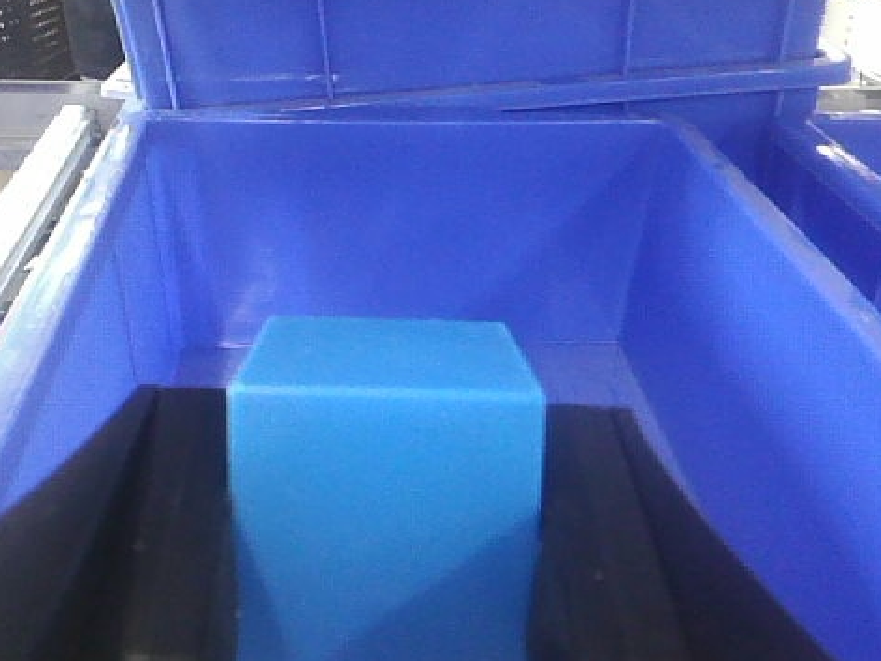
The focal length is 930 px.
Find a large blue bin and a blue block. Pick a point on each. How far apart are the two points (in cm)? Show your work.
Large blue bin: pixel (399, 231), depth ≈ 59.3 cm
Blue block: pixel (384, 502), depth ≈ 10.3 cm
Difference across the image ≈ 5.4 cm
Depth difference = 59.3 - 10.3 = 49.0 cm
Distance = √(difference across the image² + depth difference²) = √(5.4² + 49.0²) = 49.3 cm
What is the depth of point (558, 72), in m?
0.584
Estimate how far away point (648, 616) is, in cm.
7.6
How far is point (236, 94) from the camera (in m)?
0.585
